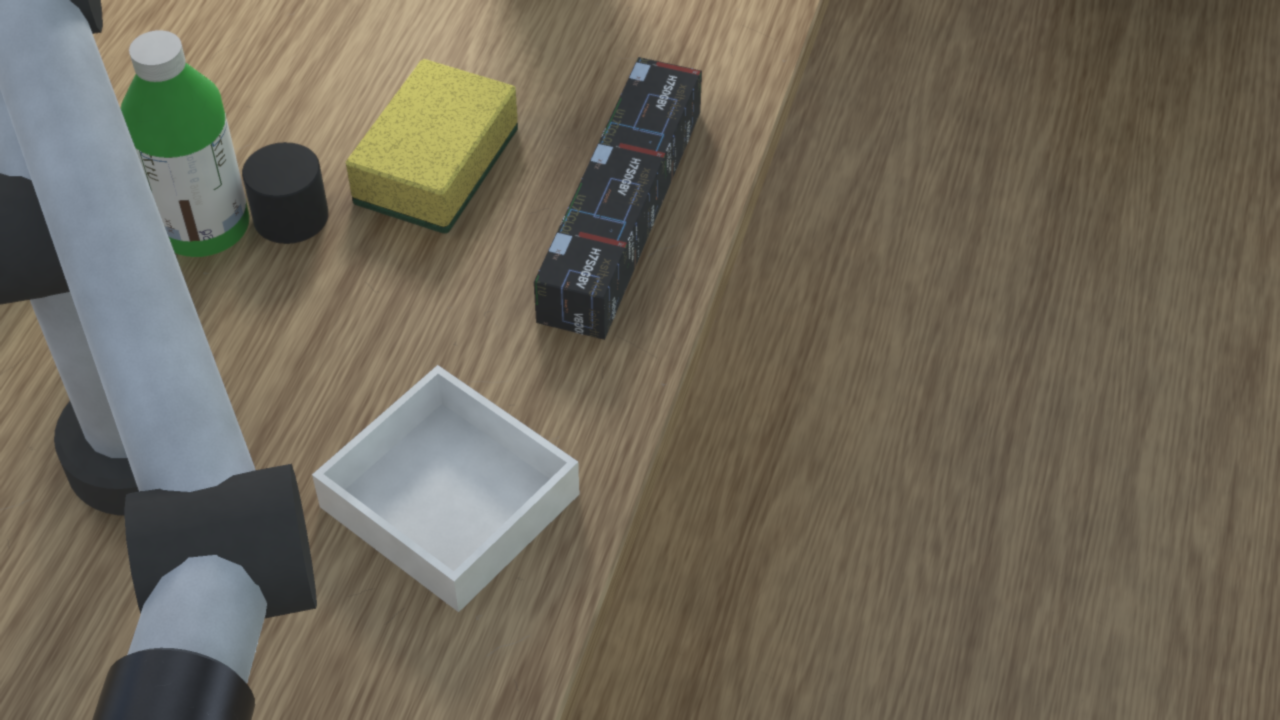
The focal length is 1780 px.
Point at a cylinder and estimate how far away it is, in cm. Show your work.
Position in the image: (285, 192)
Edges: (275, 143), (295, 242)
Apparent size = sqrt((295 - 275)^2 + (242 - 143)^2) = 101 px
True size ≈ 6.4 cm
Depth = focal length * true size / apparent size = 1780 * 6.4 / 101 = 112.8 cm
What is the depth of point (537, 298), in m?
1.08
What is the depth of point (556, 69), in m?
1.25
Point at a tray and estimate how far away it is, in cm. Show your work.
Position in the image: (447, 486)
Edges: (370, 424), (527, 543)
Apparent size = sqrt((527 - 370)^2 + (543 - 424)^2) = 197 px
True size ≈ 11.5 cm
Depth = focal length * true size / apparent size = 1780 * 11.5 / 197 = 103.9 cm
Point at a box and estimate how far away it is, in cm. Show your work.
Position in the image: (618, 199)
Edges: (581, 181), (657, 212)
Apparent size = sqrt((657 - 581)^2 + (212 - 181)^2) = 82 px
True size ≈ 5.2 cm
Depth = focal length * true size / apparent size = 1780 * 5.2 / 82 = 112.9 cm
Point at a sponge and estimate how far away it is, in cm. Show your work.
Position in the image: (433, 146)
Edges: (385, 214), (478, 75)
Apparent size = sqrt((478 - 385)^2 + (214 - 75)^2) = 167 px
True size ≈ 11.5 cm
Depth = focal length * true size / apparent size = 1780 * 11.5 / 167 = 122.6 cm
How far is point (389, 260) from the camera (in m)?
1.14
